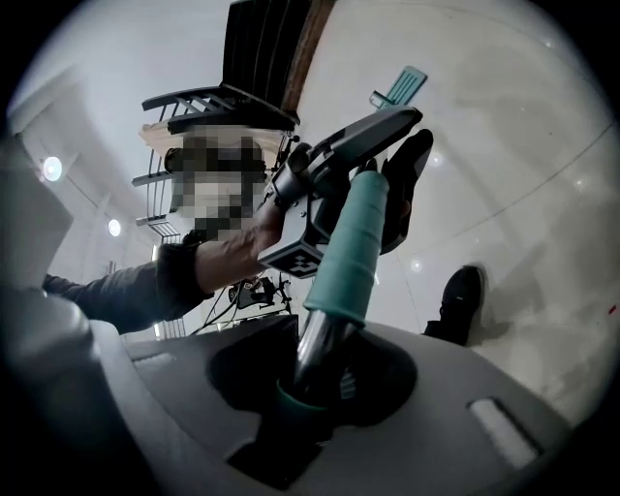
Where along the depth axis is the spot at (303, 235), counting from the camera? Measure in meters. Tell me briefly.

From the viewpoint of this photo, the spot at (303, 235) is 0.118 m away.

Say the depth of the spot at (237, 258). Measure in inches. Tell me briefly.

The spot at (237, 258) sits 7.4 in from the camera.

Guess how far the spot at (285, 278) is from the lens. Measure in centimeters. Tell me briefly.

Looking through the camera, the spot at (285, 278) is about 270.7 cm away.

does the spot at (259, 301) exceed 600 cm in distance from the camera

No

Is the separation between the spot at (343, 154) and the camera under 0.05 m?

No

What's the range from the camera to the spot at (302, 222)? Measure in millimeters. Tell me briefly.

The camera sees the spot at (302, 222) at a depth of 123 mm.

